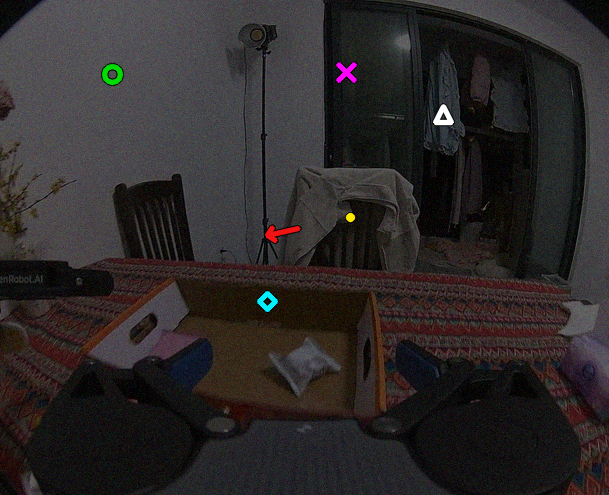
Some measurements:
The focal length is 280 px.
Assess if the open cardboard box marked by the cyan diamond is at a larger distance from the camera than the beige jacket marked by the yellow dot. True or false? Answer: False
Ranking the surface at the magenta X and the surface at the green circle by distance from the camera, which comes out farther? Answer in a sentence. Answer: The surface at the magenta X, it's more distant.
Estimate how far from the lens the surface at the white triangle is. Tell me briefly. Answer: 1.92 metres, roughly.
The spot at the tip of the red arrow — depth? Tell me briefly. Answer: 1.88 metres, roughly.
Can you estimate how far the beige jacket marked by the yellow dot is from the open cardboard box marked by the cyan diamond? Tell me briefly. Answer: roughly 0.79 metres
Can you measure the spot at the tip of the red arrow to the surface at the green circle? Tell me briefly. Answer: Somewhere around 1.40 metres.
